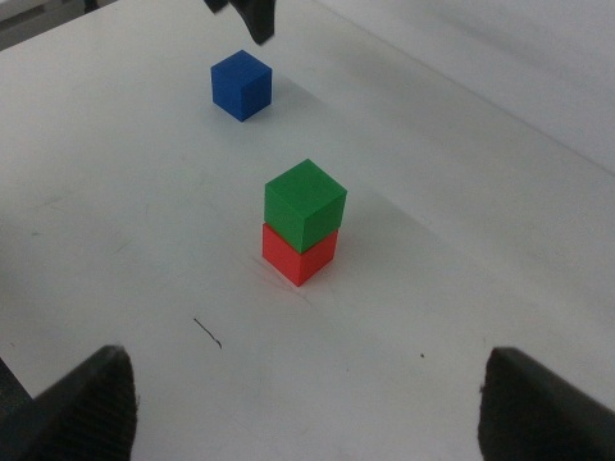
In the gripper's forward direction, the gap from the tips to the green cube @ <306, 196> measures 36 cm.
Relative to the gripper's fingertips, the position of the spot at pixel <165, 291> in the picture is higher.
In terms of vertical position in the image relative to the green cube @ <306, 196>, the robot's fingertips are further down.
